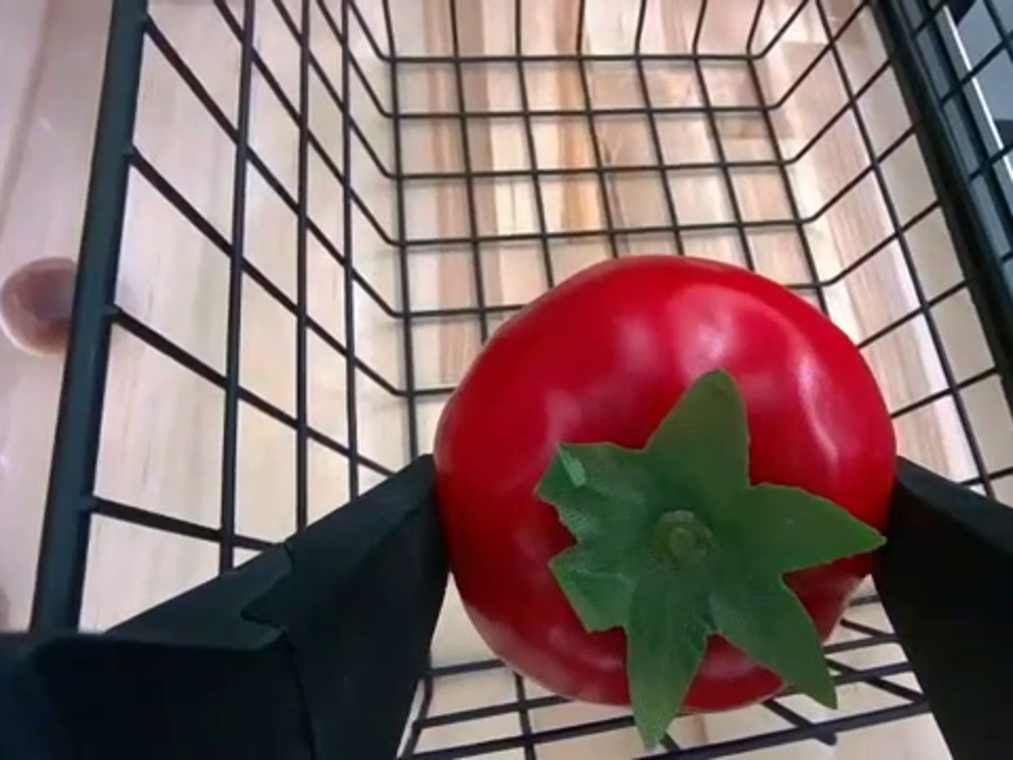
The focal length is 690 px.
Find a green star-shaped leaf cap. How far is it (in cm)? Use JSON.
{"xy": [663, 476], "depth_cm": 8.2}
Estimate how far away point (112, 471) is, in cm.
20.4
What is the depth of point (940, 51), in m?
0.30
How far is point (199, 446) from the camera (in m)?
0.21
